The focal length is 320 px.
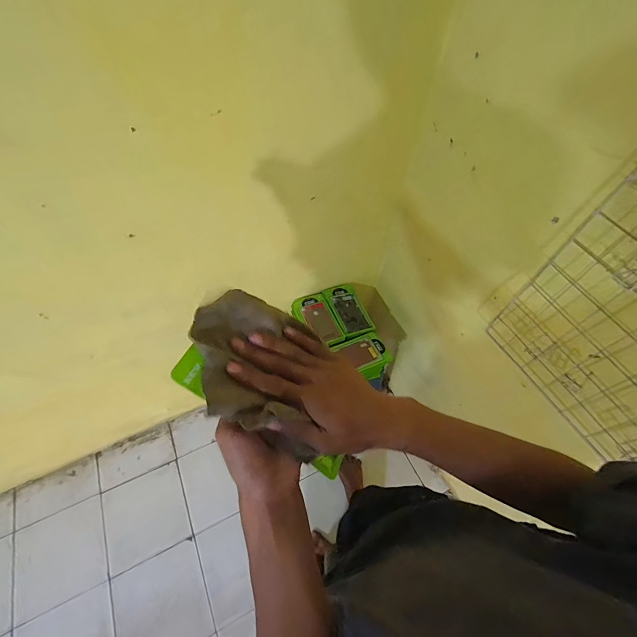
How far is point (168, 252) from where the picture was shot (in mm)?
754

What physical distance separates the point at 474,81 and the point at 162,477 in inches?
60.78

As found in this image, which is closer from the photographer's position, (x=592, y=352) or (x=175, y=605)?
(x=592, y=352)

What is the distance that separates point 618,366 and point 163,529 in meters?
1.44

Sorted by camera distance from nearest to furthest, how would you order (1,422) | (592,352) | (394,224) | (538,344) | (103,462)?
(592,352) < (538,344) < (394,224) < (1,422) < (103,462)

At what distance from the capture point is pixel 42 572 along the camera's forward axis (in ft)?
3.77

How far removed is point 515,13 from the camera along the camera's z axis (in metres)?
0.55

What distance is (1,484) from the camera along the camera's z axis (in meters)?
1.23

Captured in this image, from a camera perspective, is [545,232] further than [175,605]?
No

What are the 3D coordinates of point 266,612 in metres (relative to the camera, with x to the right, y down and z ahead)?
(-0.049, 0.277, 0.303)

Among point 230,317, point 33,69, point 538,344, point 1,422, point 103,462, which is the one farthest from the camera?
point 103,462

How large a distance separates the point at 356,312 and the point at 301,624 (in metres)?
0.89

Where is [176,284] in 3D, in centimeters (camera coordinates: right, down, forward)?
(-36.6, -8.8, 83.0)

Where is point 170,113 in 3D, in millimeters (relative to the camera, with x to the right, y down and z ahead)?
(-275, -381, 598)

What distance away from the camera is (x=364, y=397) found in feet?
1.07

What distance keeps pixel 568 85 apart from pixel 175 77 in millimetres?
667

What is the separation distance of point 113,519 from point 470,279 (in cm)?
146.9

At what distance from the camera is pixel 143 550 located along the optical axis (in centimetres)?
115.2

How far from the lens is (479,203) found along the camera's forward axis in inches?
28.78

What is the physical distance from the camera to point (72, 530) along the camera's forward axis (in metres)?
1.25

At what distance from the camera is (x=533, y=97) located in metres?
0.57

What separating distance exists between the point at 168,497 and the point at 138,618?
0.35 meters

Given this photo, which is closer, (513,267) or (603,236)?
(603,236)
